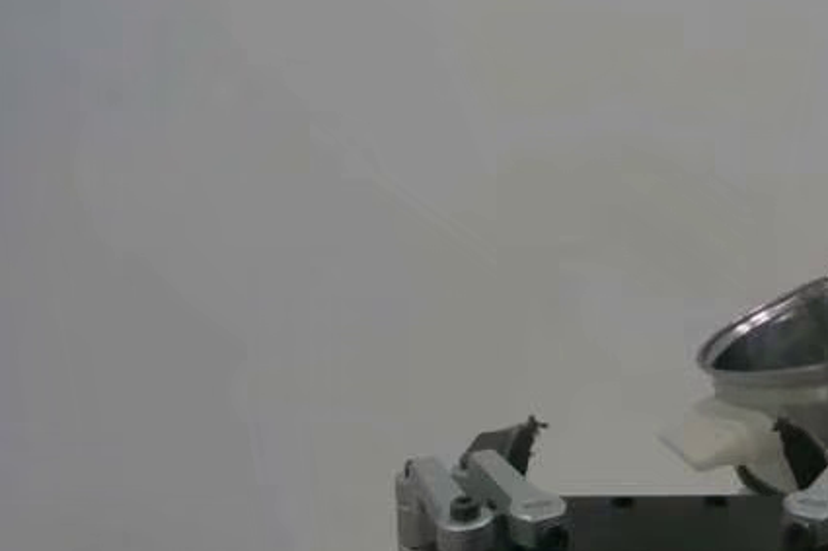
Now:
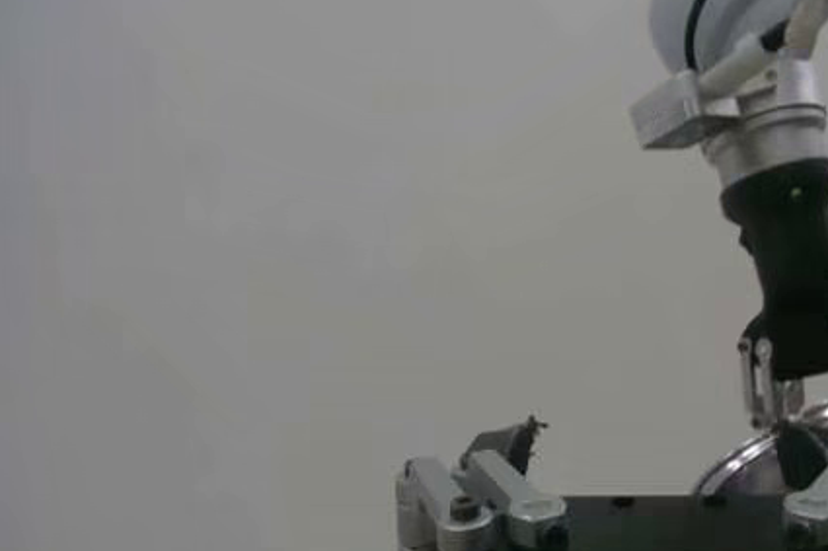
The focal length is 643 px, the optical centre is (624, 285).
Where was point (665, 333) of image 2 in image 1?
[675, 218]
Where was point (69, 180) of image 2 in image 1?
[77, 64]
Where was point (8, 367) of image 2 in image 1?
[45, 250]
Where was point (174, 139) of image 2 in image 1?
[178, 21]
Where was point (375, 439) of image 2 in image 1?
[397, 319]
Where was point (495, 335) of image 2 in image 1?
[509, 220]
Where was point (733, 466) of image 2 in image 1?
[742, 329]
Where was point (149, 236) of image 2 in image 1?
[163, 122]
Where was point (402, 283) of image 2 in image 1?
[415, 168]
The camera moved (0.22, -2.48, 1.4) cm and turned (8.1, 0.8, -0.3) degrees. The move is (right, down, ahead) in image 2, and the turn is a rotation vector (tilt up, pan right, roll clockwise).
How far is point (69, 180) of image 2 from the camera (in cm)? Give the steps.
Match in image 1: (77, 64)
Lens distortion: too large to triangulate
Depth by eye ≈ 58.8 cm
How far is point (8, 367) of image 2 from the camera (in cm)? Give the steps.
Match in image 1: (45, 250)
Lens distortion: too large to triangulate
Depth by eye ≈ 56.1 cm
